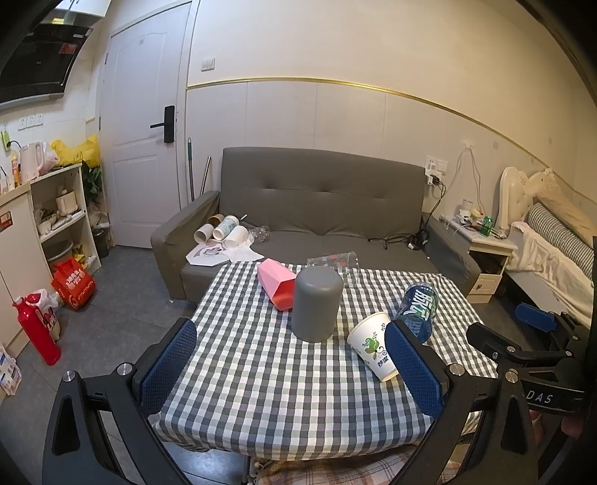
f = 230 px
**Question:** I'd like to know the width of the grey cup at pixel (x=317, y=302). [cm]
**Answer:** 6.5 cm.

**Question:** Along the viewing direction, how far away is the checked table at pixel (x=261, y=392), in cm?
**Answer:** 25.0 cm.

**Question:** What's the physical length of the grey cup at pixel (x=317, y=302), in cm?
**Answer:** 11.7 cm.

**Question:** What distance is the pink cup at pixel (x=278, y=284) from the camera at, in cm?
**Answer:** 37.3 cm.

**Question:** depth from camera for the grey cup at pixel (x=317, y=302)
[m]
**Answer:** 0.298 m.

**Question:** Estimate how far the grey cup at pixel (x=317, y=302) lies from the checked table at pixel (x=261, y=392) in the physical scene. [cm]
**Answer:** 13.9 cm.

